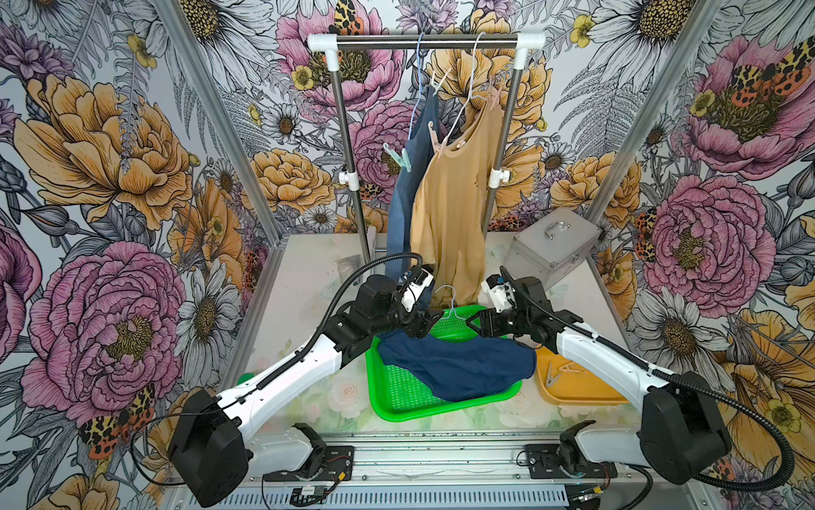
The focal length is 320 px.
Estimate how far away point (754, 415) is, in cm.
38.3
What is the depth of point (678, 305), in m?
0.83
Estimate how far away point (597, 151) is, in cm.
101.8
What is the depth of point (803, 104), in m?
0.56
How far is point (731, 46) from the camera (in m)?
0.69
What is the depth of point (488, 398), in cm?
76.4
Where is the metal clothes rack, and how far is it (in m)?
(331, 44), 0.590 m
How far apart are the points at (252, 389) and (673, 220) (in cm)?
102.6
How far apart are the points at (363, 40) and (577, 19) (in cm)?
53.6
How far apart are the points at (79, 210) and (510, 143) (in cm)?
100.9
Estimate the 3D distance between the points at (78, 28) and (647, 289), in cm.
137.9
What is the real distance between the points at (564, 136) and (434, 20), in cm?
49.6
